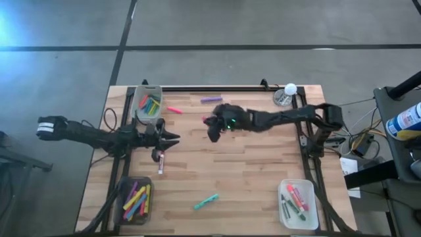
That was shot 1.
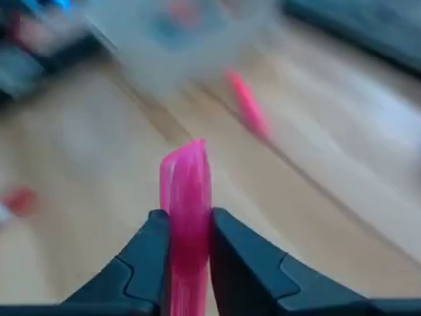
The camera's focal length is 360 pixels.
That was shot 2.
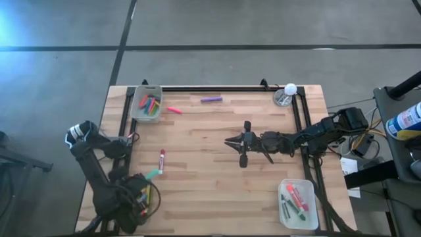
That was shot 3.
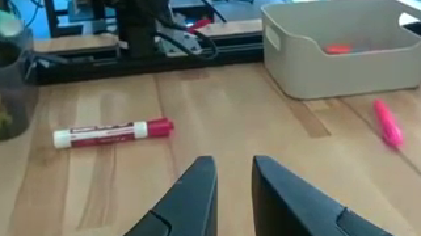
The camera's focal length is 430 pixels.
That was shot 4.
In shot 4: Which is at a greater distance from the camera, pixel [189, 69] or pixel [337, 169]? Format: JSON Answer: {"result": "pixel [189, 69]"}
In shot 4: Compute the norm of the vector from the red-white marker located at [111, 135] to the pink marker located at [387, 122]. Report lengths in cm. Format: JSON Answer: {"result_cm": 28.3}
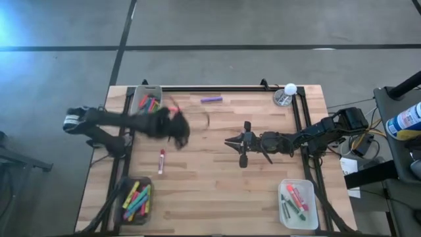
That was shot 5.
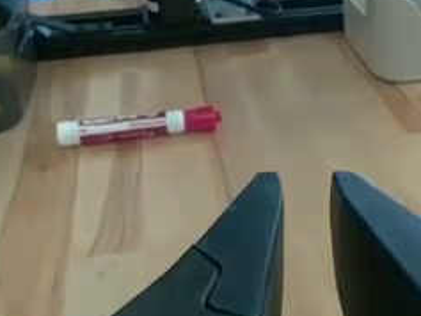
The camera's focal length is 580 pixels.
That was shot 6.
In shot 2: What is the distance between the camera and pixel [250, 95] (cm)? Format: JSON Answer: {"result_cm": 35.6}
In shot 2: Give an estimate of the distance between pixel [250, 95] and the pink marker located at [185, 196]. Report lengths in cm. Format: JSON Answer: {"result_cm": 26.7}
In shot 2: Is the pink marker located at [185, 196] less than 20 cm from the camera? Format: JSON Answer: {"result": true}
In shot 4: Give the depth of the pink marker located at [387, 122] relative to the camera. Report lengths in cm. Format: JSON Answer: {"result_cm": 44.3}
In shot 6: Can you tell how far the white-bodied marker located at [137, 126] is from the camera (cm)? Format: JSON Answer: {"result_cm": 43.6}
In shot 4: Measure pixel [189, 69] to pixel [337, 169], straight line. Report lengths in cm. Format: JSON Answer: {"result_cm": 27.3}
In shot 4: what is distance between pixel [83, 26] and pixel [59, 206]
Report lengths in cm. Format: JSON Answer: {"result_cm": 254.5}
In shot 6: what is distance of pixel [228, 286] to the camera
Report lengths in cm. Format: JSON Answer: {"result_cm": 6.6}
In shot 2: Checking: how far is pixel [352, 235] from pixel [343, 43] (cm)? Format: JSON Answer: {"result_cm": 21.7}
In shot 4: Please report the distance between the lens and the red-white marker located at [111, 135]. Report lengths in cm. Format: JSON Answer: {"result_cm": 43.1}
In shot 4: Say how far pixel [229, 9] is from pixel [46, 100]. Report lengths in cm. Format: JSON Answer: {"result_cm": 305.2}
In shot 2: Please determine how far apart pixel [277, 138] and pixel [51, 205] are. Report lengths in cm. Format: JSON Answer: {"result_cm": 21.4}
